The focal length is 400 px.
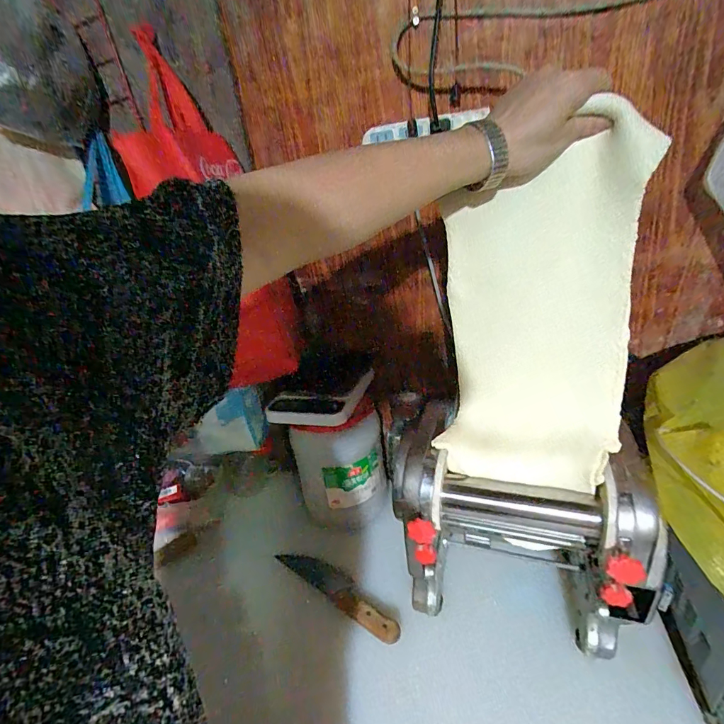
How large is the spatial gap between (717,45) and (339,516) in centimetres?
90.7

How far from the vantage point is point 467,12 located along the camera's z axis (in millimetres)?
484

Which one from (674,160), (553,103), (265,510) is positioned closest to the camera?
(553,103)

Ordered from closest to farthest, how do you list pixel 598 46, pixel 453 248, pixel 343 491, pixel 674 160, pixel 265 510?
1. pixel 453 248
2. pixel 598 46
3. pixel 674 160
4. pixel 343 491
5. pixel 265 510

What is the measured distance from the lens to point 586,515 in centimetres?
45.8

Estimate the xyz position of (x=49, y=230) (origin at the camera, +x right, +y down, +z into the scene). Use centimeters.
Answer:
(-16.1, -6.8, 20.6)

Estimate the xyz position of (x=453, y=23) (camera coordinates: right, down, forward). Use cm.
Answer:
(11.3, -42.1, 49.8)

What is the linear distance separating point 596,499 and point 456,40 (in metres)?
0.583

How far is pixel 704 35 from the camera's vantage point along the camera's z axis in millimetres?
482

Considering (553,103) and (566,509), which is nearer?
(553,103)

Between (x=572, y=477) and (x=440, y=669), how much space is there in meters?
0.373

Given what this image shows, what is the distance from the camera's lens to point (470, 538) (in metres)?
0.625

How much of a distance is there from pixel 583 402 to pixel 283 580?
2.035 feet

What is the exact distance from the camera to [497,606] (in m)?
0.645

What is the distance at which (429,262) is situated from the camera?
658 millimetres

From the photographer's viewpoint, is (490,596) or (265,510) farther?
(265,510)

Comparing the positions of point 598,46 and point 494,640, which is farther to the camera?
point 494,640

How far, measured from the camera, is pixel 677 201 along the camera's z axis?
56.2cm

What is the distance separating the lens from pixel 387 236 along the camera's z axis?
629mm

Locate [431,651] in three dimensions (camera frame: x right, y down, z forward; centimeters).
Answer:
(10.8, 45.2, 62.6)

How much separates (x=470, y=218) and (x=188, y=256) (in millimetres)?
298

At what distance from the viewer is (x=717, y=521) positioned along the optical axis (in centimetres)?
38.5

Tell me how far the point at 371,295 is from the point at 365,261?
0.071 metres
